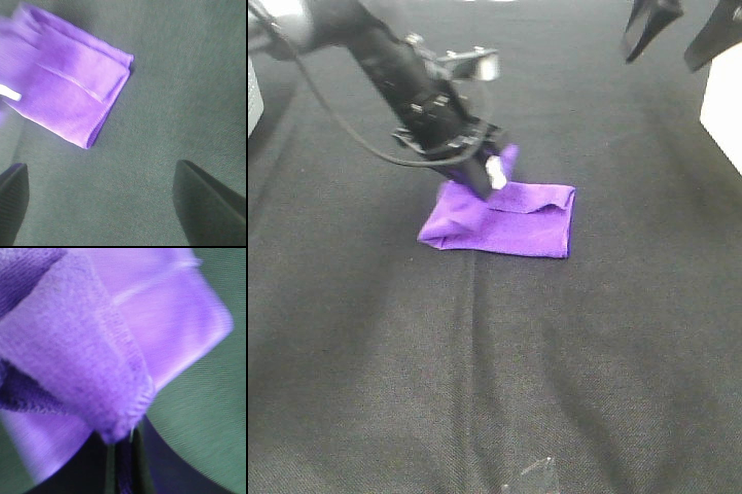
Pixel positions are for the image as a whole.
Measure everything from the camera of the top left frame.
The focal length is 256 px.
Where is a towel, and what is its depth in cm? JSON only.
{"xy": [59, 87], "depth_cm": 37.7}
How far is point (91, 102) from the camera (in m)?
0.36
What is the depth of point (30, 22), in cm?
39.3
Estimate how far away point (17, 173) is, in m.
0.10
